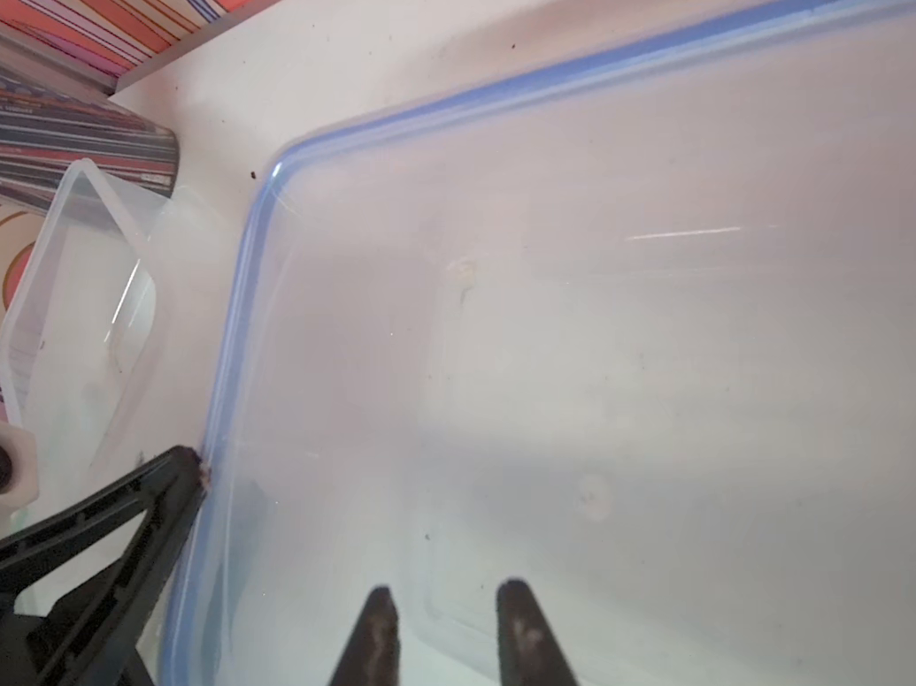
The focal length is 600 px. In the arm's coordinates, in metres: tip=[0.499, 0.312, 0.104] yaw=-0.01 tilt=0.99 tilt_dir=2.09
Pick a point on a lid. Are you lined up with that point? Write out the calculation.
Lid: at (802, 327)
Spot straight below the gripper: (657, 575)
Gap right in the image: about 0.045 m
Gap up in the image: about 0.058 m
Image right, in the arm's axes = (cos(yaw), sin(yaw)) = (cos(-0.01), sin(-0.01)) = (1.000, -0.010)
Image up, in the arm's axes = (-sin(yaw), cos(yaw)) = (0.010, 1.000)
Move = gap right * image right + gap up * image up = 0.045 * (1.000, -0.010) + 0.058 * (0.010, 1.000) = (0.046, 0.058) m
Goal = tip + move = (0.499, 0.312) + (0.046, 0.058) = (0.545, 0.370) m
Length of the move = sqrt(0.046^2 + 0.058^2) = 0.074 m
Lined up (within 0.02 m)? 0.074 >= 0.02, so no
